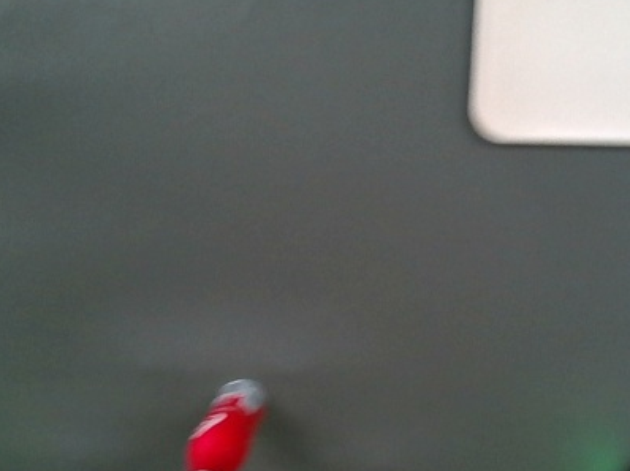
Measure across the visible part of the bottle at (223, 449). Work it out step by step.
Physical size ~ 5.3 cm
Edges: (195, 430), (242, 462)
Apparent size = sqrt((242 - 195)**2 + (462 - 430)**2) = 57 px
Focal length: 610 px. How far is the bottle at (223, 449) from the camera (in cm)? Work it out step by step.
Distance = focal length * physical size / apparent size = 610 * 5.3 / 57 = 56.7 cm
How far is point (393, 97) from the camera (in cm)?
57.5
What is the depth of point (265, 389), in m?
0.664
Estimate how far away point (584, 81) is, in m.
0.565
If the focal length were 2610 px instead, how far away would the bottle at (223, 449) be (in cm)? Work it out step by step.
Distance = focal length * physical size / apparent size = 2610 * 5.3 / 57 = 242.7 cm
